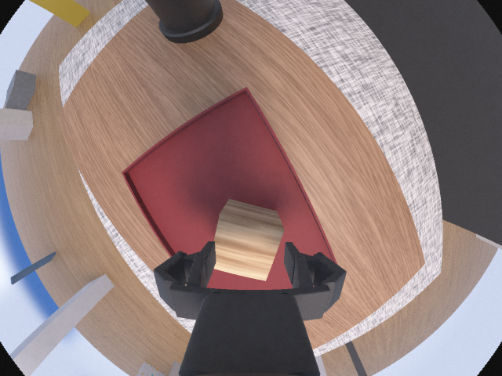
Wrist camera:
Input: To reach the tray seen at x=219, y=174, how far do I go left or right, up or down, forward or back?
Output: left: 1.4 in; up: 2.6 in; forward: 2.3 in
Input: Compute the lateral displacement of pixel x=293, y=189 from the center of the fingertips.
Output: right: 1.9 in
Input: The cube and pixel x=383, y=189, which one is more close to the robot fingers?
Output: the cube
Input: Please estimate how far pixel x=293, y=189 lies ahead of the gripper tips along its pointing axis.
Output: about 2.2 in
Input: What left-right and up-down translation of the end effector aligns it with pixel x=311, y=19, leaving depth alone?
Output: right: 3.3 in; up: 11.4 in
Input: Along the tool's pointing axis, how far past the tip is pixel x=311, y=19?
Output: about 1.9 in
